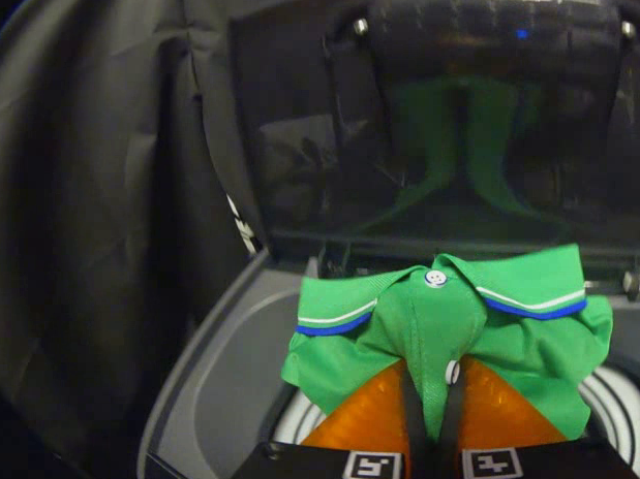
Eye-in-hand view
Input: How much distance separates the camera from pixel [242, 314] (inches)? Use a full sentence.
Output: Pixel [242, 314] has a depth from the camera of 9.0 in.
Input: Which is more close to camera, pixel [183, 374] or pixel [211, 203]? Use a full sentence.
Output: The nearer to the camera, of pixel [183, 374] and pixel [211, 203], is pixel [183, 374].
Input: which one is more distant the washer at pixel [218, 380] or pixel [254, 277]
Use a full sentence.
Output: Seen from the camera, of the washer at pixel [218, 380] and pixel [254, 277] the further one is pixel [254, 277].
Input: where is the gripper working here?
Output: At an open top-loading washing machine
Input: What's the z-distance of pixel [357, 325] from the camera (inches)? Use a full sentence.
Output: The camera sees pixel [357, 325] at a depth of 6.0 in.
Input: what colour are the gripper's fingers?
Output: They're orange.
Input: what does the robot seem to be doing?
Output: It seems to be loading a shirt into a washing machine or taking it out.
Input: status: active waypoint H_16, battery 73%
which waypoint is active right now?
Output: The active waypoint is H_16.
